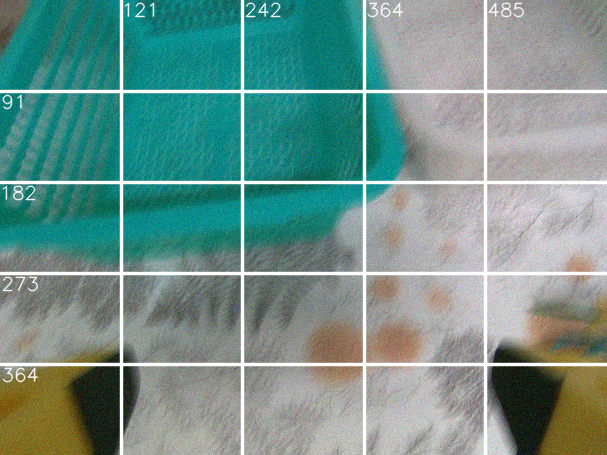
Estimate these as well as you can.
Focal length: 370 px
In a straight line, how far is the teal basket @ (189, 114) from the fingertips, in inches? 13.1
